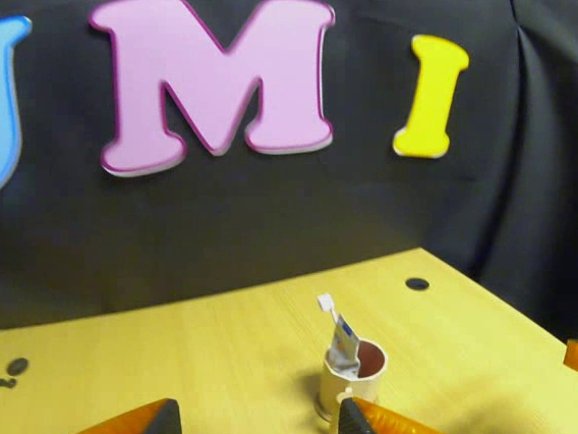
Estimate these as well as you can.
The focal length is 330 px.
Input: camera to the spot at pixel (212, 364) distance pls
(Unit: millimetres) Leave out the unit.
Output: 425
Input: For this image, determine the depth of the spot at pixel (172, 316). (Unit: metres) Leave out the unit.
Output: 0.524
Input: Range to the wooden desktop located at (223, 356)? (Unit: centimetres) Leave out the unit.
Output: 44.4
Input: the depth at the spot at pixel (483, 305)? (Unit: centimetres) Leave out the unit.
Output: 51.4
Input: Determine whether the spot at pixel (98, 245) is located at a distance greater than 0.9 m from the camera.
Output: no
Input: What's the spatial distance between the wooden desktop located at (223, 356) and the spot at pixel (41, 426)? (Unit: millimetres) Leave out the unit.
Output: 311
